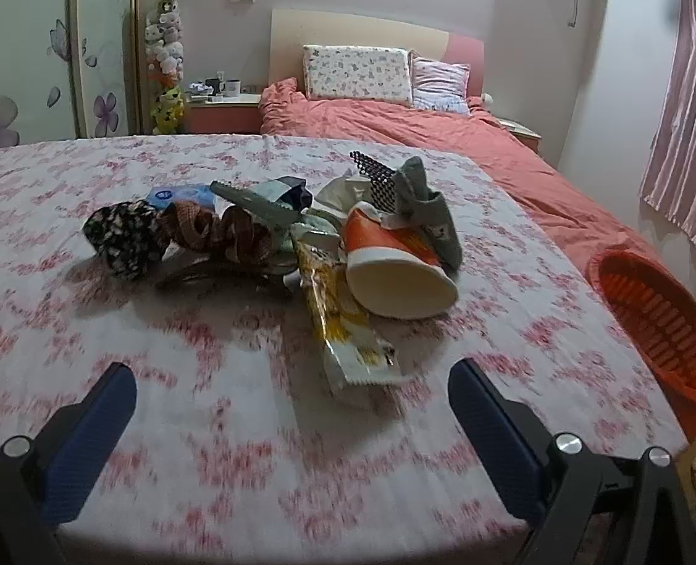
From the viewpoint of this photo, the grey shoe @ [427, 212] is 28.5 cm away.
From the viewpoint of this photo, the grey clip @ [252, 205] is 25.8 cm away.
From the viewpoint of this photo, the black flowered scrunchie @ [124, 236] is 24.7 cm away.
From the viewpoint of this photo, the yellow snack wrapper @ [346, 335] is 22.7 cm away.
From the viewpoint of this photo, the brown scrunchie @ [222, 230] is 25.6 cm away.
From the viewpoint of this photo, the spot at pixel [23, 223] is 29.3 cm away.
